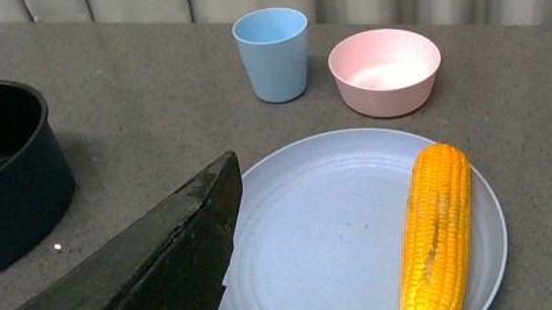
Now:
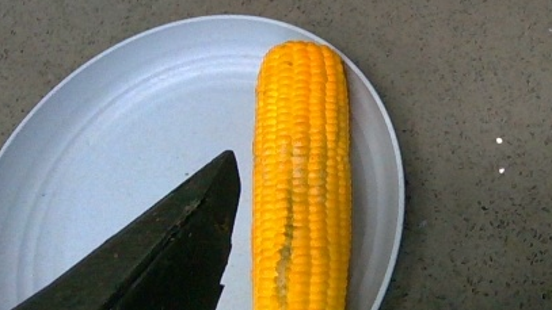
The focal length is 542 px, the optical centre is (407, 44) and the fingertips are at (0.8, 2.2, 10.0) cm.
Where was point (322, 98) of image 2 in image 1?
[459, 176]
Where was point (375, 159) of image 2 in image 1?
[483, 233]
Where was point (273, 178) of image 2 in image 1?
[425, 213]
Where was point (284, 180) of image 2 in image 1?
[433, 214]
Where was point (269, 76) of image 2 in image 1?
[424, 159]
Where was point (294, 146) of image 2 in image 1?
[441, 197]
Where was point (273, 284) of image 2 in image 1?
[421, 272]
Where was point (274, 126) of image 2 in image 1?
[427, 185]
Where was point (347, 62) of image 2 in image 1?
[472, 168]
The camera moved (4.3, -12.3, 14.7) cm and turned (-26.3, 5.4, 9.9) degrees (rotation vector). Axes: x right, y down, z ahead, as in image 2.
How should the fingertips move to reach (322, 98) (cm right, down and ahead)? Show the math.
Match in image 1: (459, 176)
Lens distortion: small
With the camera's turn undone = (459, 176) rotated by (26.3, -5.4, -9.9) degrees = (407, -83)
Parallax in y = -83 - 98 = -181 px
Pixels from centre = -83 - 44 = -127 px
Depth = (focal length * move down - pixels from centre * move ahead) / parallax = (542 * (-12.3) - (-127) * 14.7) / (-181) = (-6666.6 - (-1866.9)) / (-181) = -4799.7 / (-181) = 26.5 cm
Right of the camera = (x - centre x) * depth / focal length = (322 - 407) * 26.5 / 542 = -4.2 cm
Down from the camera = (y - centre y) * depth / focal length = (98 - 44) * 26.5 / 542 = 2.6 cm
Offset = (right, down, depth) - fingertips = (-4.2, 2.6, 26.5) - (0.8, 2.2, 10.0) = (-5.0, 0.4, 16.5) cm
Is that point where the fingertips would close? no
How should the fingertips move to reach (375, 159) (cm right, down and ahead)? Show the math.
Match in image 1: (483, 233)
Lens distortion: small
With the camera's turn undone = (483, 233) rotated by (26.3, -5.4, -9.9) degrees = (437, -33)
Parallax in y = -33 - 159 = -192 px
Pixels from centre = -33 - 44 = -77 px
Depth = (focal length * move down - pixels from centre * move ahead) / parallax = (542 * (-12.3) - (-77) * 14.7) / (-192) = (-6666.6 - (-1131.9)) / (-192) = -5534.7 / (-192) = 28.8 cm
Right of the camera = (x - centre x) * depth / focal length = (375 - 407) * 28.8 / 542 = -1.7 cm
Down from the camera = (y - centre y) * depth / focal length = (159 - 44) * 28.8 / 542 = 6.1 cm
Offset = (right, down, depth) - fingertips = (-1.7, 6.1, 28.8) - (0.8, 2.2, 10.0) = (-2.5, 3.9, 18.8) cm
Is that point where the fingertips would close? no
